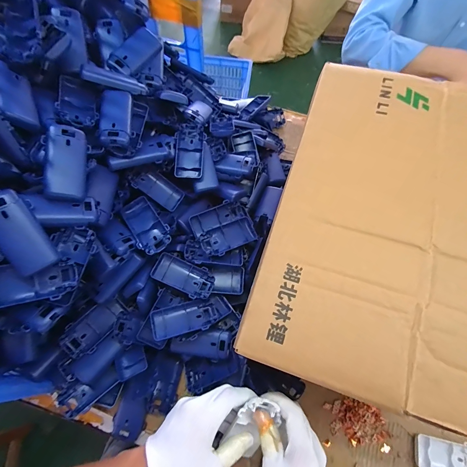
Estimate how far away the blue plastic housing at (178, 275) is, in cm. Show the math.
Edge pixels: (156, 262), (211, 291)
Physical span ≈ 10.1 cm
Apparent span = √((211 − 156)² + (291 − 262)²) = 62 px
Focal length ≈ 270 px
Distance = focal length × physical span ÷ apparent span = 270 × 10.1 ÷ 62 = 44.0 cm
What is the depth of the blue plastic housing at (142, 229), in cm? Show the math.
Edge pixels: (127, 204), (162, 250)
Physical span ≈ 9.0 cm
Apparent span = √((162 − 127)² + (250 − 204)²) = 58 px
Distance = focal length × physical span ÷ apparent span = 270 × 9.0 ÷ 58 = 41.9 cm
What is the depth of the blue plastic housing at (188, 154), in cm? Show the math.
Edge pixels: (192, 123), (188, 178)
Physical span ≈ 9.6 cm
Apparent span = √((192 − 188)² + (178 − 123)²) = 55 px
Distance = focal length × physical span ÷ apparent span = 270 × 9.6 ÷ 55 = 47.1 cm
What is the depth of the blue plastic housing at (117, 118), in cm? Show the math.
Edge pixels: (115, 90), (113, 146)
Physical span ≈ 8.4 cm
Apparent span = √((115 − 113)² + (146 − 90)²) = 56 px
Distance = focal length × physical span ÷ apparent span = 270 × 8.4 ÷ 56 = 40.5 cm
